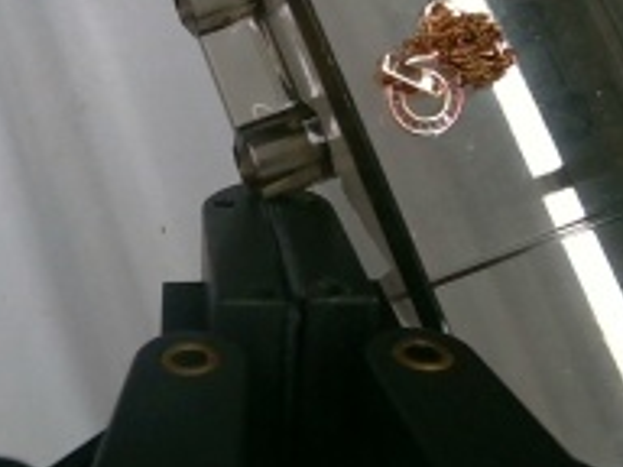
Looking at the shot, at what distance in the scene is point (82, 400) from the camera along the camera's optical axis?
157 millimetres

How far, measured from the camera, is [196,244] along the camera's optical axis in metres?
0.170

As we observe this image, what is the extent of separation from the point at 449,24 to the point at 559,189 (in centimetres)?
5.2

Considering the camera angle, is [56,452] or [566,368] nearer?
[56,452]

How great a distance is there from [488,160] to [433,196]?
0.018 metres

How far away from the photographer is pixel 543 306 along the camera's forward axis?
18.6 cm

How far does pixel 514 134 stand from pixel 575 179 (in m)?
0.019

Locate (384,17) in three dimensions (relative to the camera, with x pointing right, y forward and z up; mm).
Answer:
(19, 191, 58)

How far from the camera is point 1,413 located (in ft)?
0.501

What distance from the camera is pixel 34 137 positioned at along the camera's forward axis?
0.540 feet

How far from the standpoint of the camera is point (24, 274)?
15.9cm

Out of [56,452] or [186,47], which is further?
[186,47]

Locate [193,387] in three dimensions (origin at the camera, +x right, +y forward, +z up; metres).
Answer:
(-0.011, 0.066, -0.014)

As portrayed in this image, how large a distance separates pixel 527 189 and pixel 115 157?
10.5cm

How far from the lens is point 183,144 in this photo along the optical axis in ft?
0.568

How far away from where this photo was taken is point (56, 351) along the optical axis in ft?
0.517
